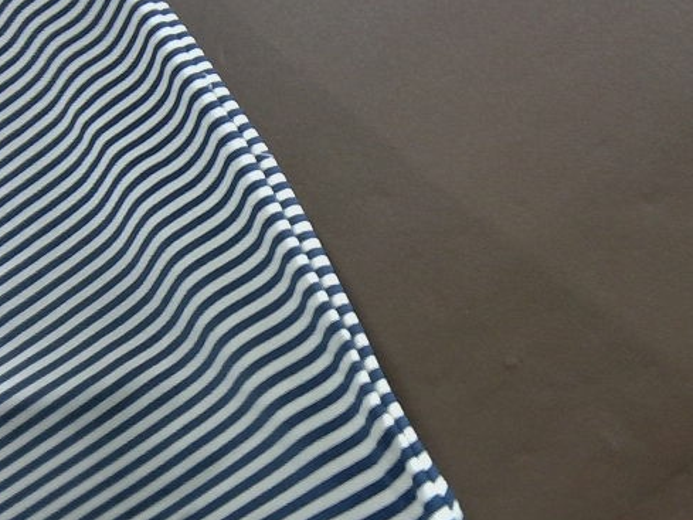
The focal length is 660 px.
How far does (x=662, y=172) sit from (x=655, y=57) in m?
0.038

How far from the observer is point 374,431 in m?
0.179

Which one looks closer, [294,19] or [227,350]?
[227,350]

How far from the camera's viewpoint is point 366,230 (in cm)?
21.7

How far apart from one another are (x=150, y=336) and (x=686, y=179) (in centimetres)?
17.4

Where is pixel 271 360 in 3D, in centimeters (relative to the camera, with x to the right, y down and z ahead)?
(-2.2, 2.9, 19.3)

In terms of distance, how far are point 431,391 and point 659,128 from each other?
110mm

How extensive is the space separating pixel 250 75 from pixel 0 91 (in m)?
0.091

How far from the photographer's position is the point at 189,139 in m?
0.213

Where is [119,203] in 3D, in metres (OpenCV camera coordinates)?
(-0.075, -0.019, 0.222)

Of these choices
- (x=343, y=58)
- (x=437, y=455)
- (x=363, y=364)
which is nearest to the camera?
(x=363, y=364)

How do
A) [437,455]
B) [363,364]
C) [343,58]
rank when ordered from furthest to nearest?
1. [343,58]
2. [437,455]
3. [363,364]

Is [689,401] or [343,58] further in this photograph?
[343,58]

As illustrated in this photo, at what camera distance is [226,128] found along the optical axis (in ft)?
0.679

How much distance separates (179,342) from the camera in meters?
0.207

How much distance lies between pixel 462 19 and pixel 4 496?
0.697 feet

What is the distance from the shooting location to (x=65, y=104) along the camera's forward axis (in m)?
0.234

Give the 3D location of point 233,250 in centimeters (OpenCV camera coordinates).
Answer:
(-3.4, -0.3, 20.2)

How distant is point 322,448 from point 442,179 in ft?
0.303

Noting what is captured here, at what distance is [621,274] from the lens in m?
0.198

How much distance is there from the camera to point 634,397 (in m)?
0.194

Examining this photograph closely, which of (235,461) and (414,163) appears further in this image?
(414,163)

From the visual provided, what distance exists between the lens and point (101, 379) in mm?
212
